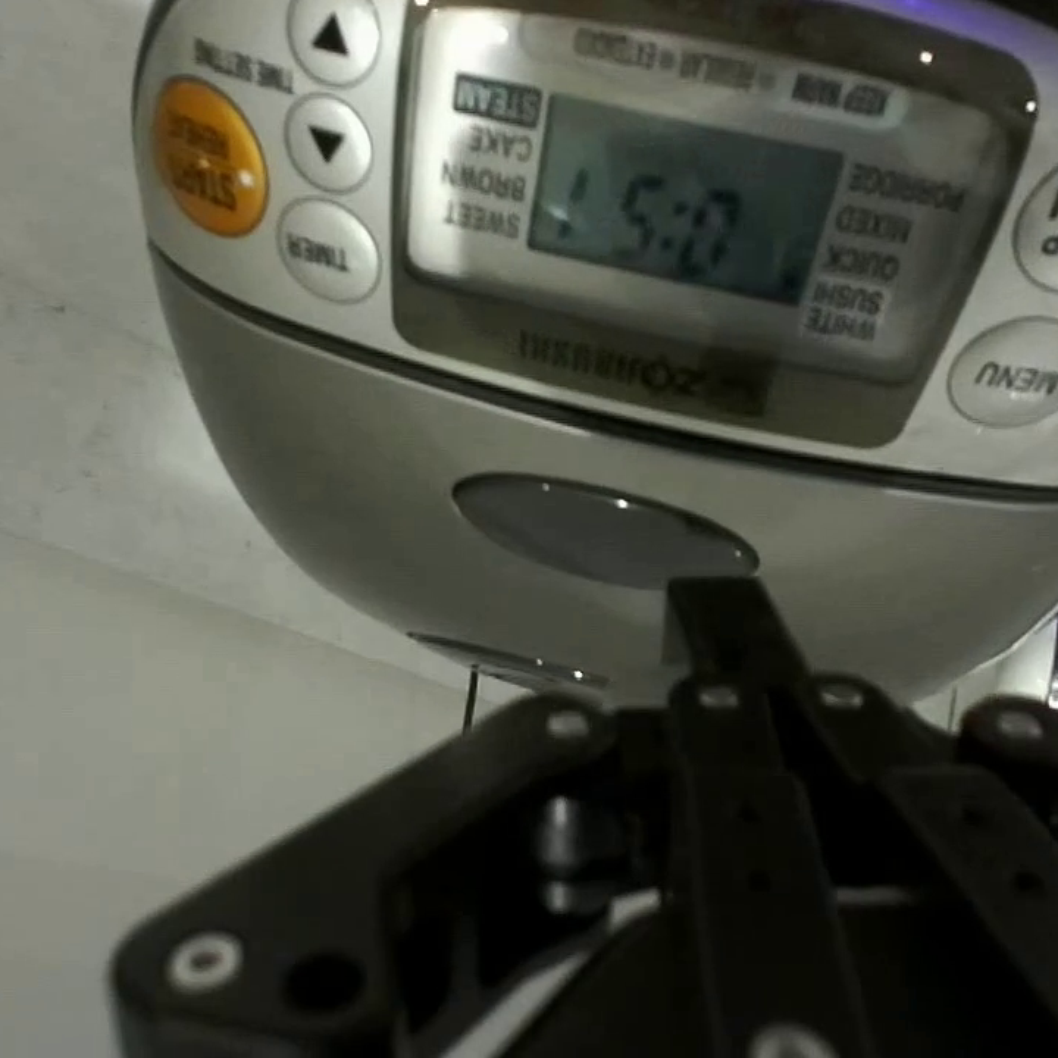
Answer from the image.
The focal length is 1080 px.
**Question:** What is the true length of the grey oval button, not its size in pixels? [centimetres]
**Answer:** 6.0 cm

